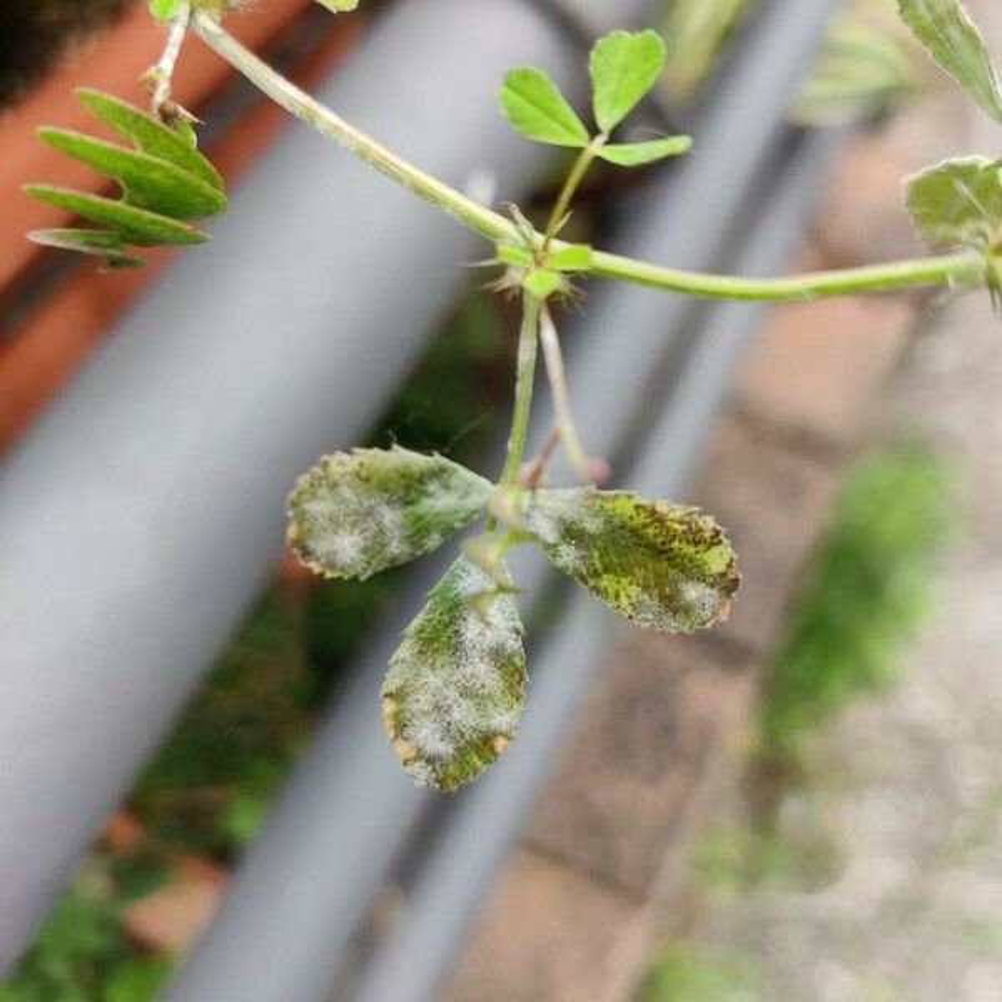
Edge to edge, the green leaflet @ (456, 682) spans 0.8 cm.
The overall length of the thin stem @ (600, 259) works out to 5.2 cm.
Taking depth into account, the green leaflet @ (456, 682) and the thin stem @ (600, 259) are 2.8 cm apart.
